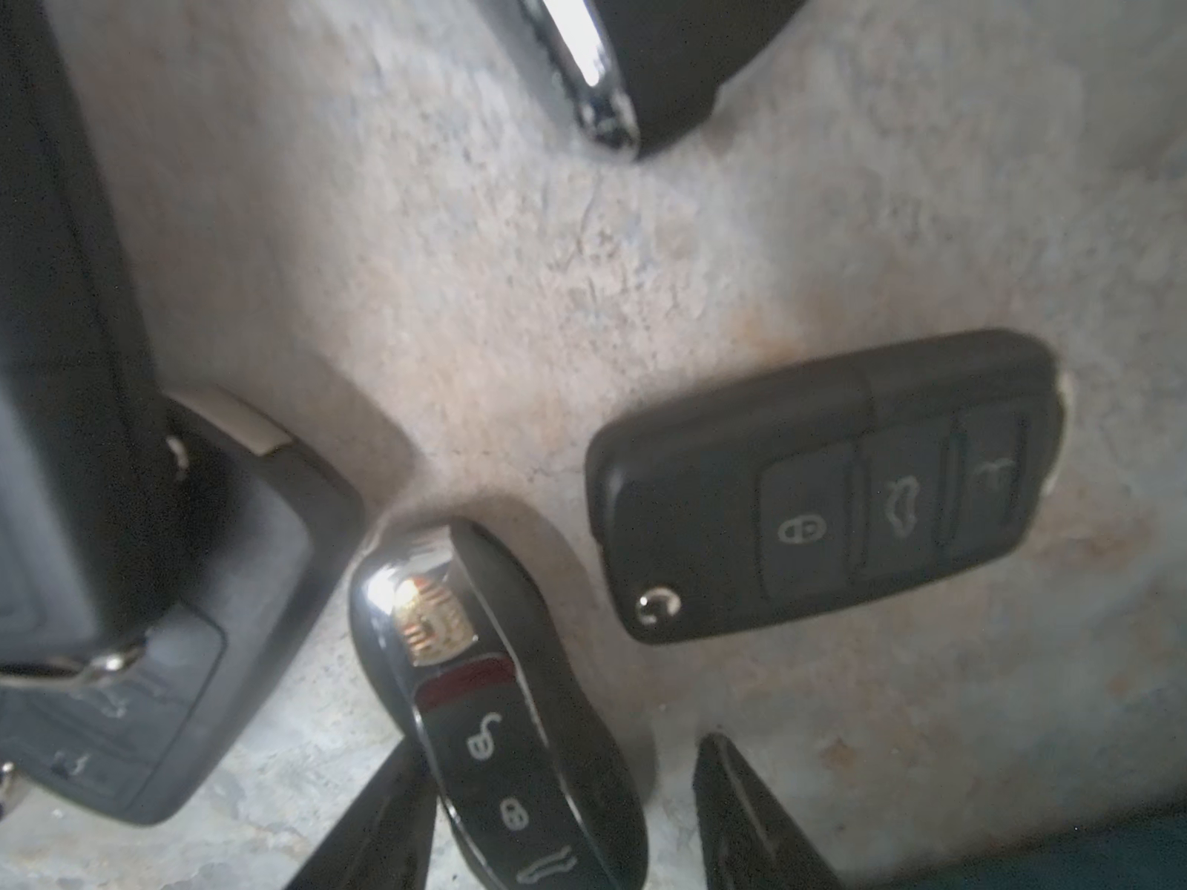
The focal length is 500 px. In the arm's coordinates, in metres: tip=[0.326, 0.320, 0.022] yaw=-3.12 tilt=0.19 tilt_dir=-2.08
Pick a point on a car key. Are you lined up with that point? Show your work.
Car key: at (501, 693)
Where the gripper would land: (566, 750)
Gap right in the picture ≈ -0.011 m
Gap up in the picture ≈ 0.023 m
Picture right, in the arm's axes = (cos(yaw), sin(yaw)) = (cos(-3.12), sin(-3.12)) = (-1.000, -0.022)
Picture up, in the arm's axes = (-sin(yaw), cos(yaw)) = (0.022, -1.000)
Move = gap right × picture right + gap up × picture up = -0.011 × (-1.000, -0.022) + 0.023 × (0.022, -1.000) = (0.012, -0.023) m
Target = tip + move = (0.326, 0.320) + (0.012, -0.023) = (0.338, 0.297) m
Length of the move = √(0.012² + (-0.023)²) = 0.026 m
Lined up (within 0.02 m)? 0.026 ≥ 0.02, so no
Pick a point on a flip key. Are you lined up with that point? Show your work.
Flip key: at (825, 485)
Where the gripper would land: (566, 750)
Gap right in the picture ≈ 0.033 m
Gap up in the picture ≈ 0.054 m
Picture right, in the arm's axes = (cos(yaw), sin(yaw)) = (cos(-3.12), sin(-3.12)) = (-1.000, -0.022)
Picture up, in the arm's axes = (-sin(yaw), cos(yaw)) = (0.022, -1.000)
Move = gap right × picture right + gap up × picture up = 0.033 × (-1.000, -0.022) + 0.054 × (0.022, -1.000) = (-0.032, -0.055) m
Target = tip + move = (0.326, 0.320) + (-0.032, -0.055) = (0.294, 0.265) m
Length of the move = √((-0.032)² + (-0.055)²) = 0.064 m
Lined up (within 0.02 m)? 0.064 ≥ 0.02, so no
